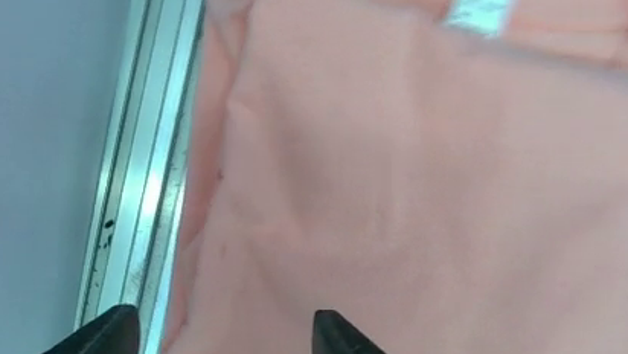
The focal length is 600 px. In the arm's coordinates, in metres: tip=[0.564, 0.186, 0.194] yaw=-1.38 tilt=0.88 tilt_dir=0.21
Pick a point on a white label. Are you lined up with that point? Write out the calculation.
White label: pixel (482, 8)
Spot straight below the gripper: (243, 283)
Offset right in the image ≈ 0.124 m
Offset up in the image ≈ 0.143 m
Image right, in the arm's axes = (cos(yaw), sin(yaw)) = (cos(-1.38), sin(-1.38)) = (0.190, -0.982)
Image up, in the arm's axes = (-sin(yaw), cos(yaw)) = (0.982, 0.190)
Move = offset right × image right + offset up × image up = 0.124 × (0.190, -0.982) + 0.143 × (0.982, 0.190) = (0.164, -0.095) m
New position = tip + move = (0.564, 0.186) + (0.164, -0.095) = (0.728, 0.091) m
Length of the move = √(0.164² + (-0.095)²) = 0.190 m
Lined up (within 0.02 m)? 0.190 ≥ 0.02, so no
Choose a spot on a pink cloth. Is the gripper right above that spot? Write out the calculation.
Pink cloth: pixel (512, 203)
Spot straight below the gripper: (243, 283)
Offset right in the image ≈ 0.142 m
Offset up in the image ≈ 0.042 m
Image right, in the arm's axes = (cos(yaw), sin(yaw)) = (cos(-1.38), sin(-1.38)) = (0.190, -0.982)
Image up, in the arm's axes = (-sin(yaw), cos(yaw)) = (0.982, 0.190)
Move = offset right × image right + offset up × image up = 0.142 × (0.190, -0.982) + 0.042 × (0.982, 0.190) = (0.068, -0.131) m
New position = tip + move = (0.564, 0.186) + (0.068, -0.131) = (0.632, 0.055) m
Length of the move = √(0.068² + (-0.131)²) = 0.148 m
Lined up (within 0.02 m)? 0.148 ≥ 0.02, so no
